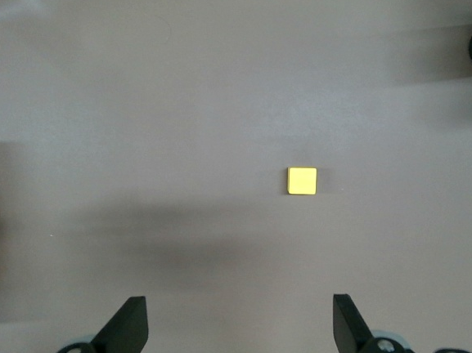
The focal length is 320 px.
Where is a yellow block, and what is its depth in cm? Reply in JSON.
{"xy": [302, 182], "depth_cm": 61.5}
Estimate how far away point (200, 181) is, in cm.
64.9
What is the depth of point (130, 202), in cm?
65.5
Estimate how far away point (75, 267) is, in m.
0.671
